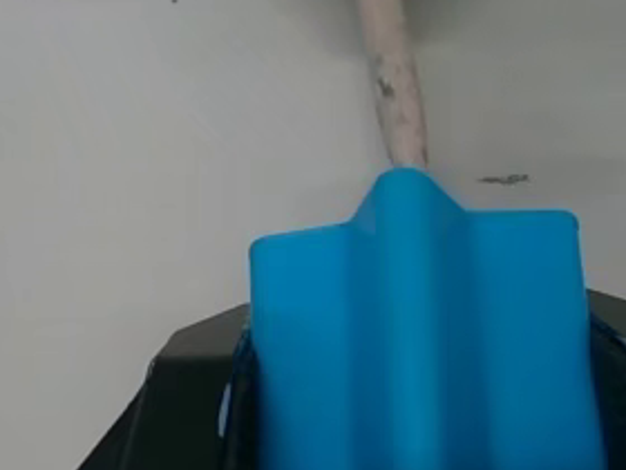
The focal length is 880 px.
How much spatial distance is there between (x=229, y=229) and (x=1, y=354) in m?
0.031

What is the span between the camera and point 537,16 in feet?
0.396

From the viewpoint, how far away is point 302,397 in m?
0.077

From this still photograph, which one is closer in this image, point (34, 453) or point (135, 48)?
point (34, 453)

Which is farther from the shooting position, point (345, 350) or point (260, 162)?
point (260, 162)

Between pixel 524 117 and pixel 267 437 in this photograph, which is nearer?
pixel 267 437

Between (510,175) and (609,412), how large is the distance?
4.3 cm

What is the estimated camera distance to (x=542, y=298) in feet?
0.258

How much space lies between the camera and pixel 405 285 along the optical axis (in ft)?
0.241

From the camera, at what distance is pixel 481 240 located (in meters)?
0.081

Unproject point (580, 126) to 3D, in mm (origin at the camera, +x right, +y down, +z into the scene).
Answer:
(34, -14, 112)

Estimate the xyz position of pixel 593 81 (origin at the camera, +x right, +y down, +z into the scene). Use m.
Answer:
(0.037, -0.020, 0.115)

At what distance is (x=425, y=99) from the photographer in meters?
0.116

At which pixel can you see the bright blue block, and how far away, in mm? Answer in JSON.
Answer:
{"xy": [428, 345], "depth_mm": 71}

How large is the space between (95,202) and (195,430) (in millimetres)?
53

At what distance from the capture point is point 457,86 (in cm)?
11.7

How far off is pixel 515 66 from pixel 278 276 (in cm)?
5.3

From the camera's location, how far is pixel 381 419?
7.1cm
